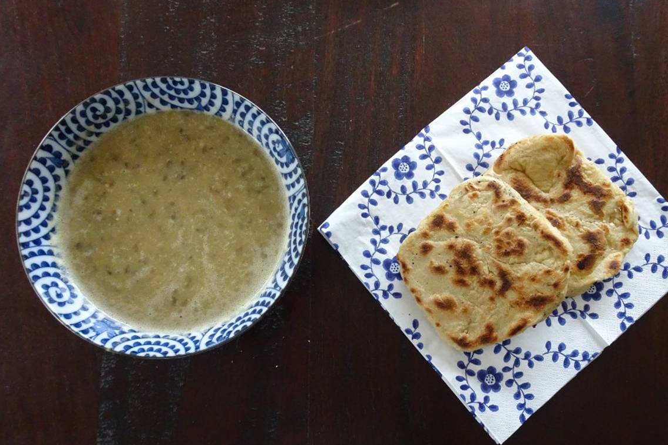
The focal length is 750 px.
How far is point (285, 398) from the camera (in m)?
0.443
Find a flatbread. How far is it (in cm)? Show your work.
Position in the image: (484, 263)
Opposite edges: (412, 294), (559, 233)
Apparent span = √((559 − 412)² + (294 − 233)²) = 159 px
True span ≈ 9.1 cm
Depth = focal length × true span / apparent span = 750 × 9.1 / 159 = 42.9 cm
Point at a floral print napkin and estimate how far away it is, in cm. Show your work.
Position in the image: (466, 156)
Opposite edges: (437, 118), (582, 368)
Apparent span = √((582 − 437)² + (368 − 118)²) = 289 px
True span ≈ 17.1 cm
Depth = focal length × true span / apparent span = 750 × 17.1 / 289 = 44.4 cm
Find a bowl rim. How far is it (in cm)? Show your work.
Position in the image: (240, 332)
Opposite edges: (14, 226), (310, 212)
Apparent span = √((310 − 14)² + (226 − 212)²) = 296 px
True span ≈ 16.1 cm
Depth = focal length × true span / apparent span = 750 × 16.1 / 296 = 40.8 cm
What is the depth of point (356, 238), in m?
0.442
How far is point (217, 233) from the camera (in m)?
0.423
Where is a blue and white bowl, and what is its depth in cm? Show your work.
Position in the image: (67, 156)
Opposite edges: (40, 298), (259, 108)
Apparent span = √((259 − 40)² + (298 − 108)²) = 290 px
True span ≈ 16.1 cm
Depth = focal length × true span / apparent span = 750 × 16.1 / 290 = 41.6 cm
